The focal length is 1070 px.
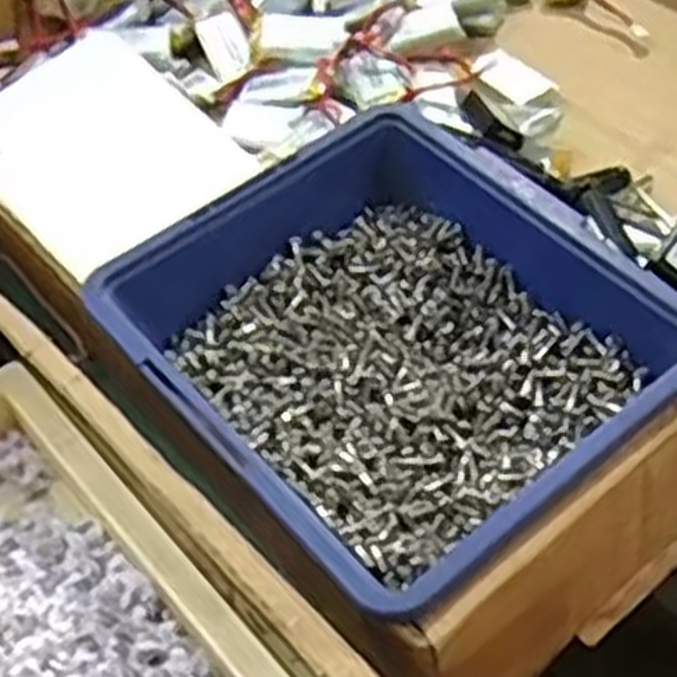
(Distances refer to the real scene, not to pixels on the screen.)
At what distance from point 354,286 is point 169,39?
19.5 centimetres

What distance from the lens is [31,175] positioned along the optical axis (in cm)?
43.0

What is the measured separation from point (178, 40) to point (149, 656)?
0.944 feet

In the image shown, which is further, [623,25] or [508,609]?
[623,25]

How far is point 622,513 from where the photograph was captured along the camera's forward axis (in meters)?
0.27

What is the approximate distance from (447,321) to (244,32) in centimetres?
20.9

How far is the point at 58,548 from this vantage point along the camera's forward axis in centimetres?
31.1

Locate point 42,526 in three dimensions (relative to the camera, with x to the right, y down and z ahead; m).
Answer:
(-0.087, 0.055, 0.319)

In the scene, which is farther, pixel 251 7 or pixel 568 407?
pixel 251 7

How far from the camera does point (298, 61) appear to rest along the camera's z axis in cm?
45.8

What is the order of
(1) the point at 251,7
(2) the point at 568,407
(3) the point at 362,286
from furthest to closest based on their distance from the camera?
(1) the point at 251,7, (3) the point at 362,286, (2) the point at 568,407

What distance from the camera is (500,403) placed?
30.6 centimetres

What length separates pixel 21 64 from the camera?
48.1 centimetres

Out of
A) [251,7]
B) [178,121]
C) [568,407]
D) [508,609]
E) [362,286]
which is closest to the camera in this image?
[508,609]

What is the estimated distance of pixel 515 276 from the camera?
12.75 inches

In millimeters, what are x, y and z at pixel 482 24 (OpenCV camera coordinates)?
(64, -139, 469)

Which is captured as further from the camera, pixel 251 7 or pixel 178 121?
pixel 251 7

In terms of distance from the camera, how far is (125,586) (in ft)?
0.97

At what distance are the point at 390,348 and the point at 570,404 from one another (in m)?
0.06

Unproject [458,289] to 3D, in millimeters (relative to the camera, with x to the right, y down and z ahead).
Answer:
(37, -15, 330)

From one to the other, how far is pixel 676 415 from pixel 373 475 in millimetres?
82

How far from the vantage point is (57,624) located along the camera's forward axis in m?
0.29

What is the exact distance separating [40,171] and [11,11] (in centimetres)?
9.3
